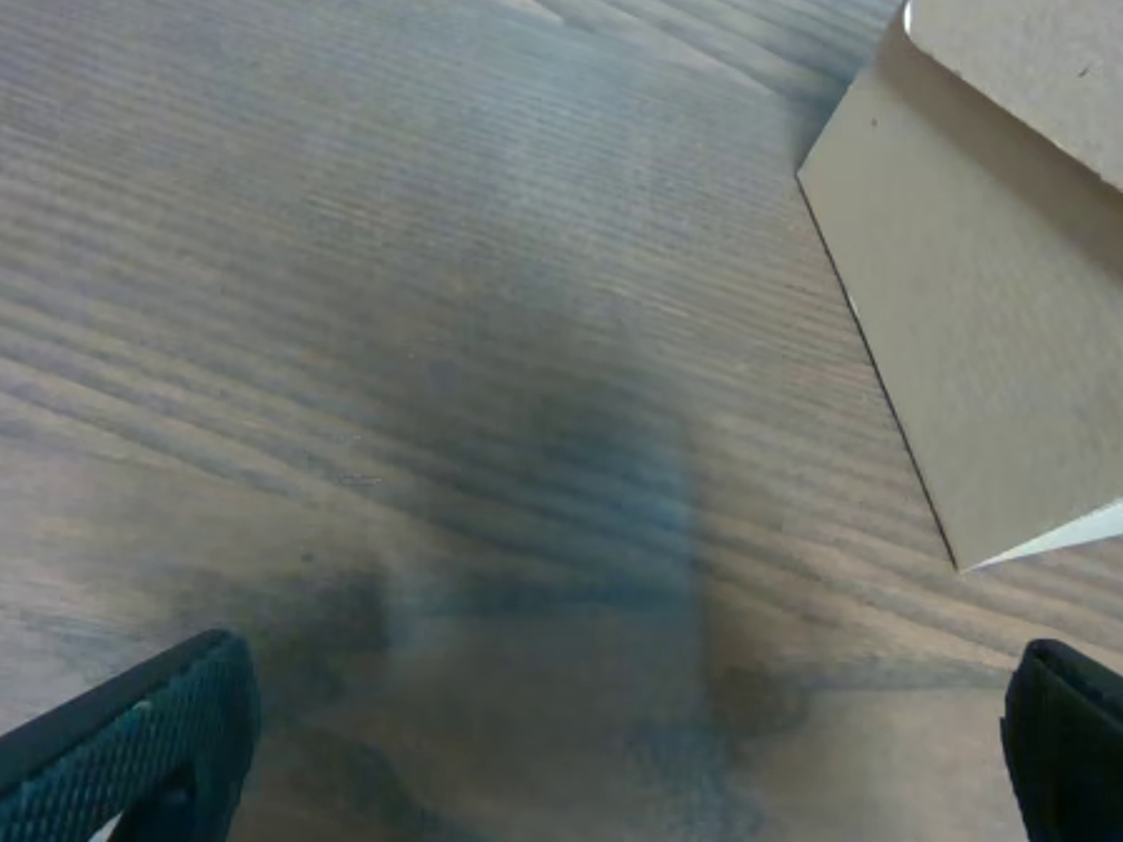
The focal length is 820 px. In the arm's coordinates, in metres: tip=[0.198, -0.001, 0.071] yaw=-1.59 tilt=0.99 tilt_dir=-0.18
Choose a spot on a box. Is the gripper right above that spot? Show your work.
Box: pixel (1114, 392)
Going straight down, the gripper lands at: (519, 753)
Error right in the picture ≈ 0.105 m
Error up in the picture ≈ 0.063 m
Picture right, in the arm's axes = (cos(yaw), sin(yaw)) = (cos(-1.59), sin(-1.59)) = (-0.019, -1.000)
Picture up, in the arm's axes = (-sin(yaw), cos(yaw)) = (1.000, -0.019)
Move = error right × picture right + error up × picture up = 0.105 × (-0.019, -1.000) + 0.063 × (1.000, -0.019) = (0.061, -0.106) m
New position = tip + move = (0.198, -0.001) + (0.061, -0.106) = (0.259, -0.107) m
Length of the move = √(0.061² + (-0.106)²) = 0.122 m
Lined up (within 0.02 m)? 0.122 ≥ 0.02, so no
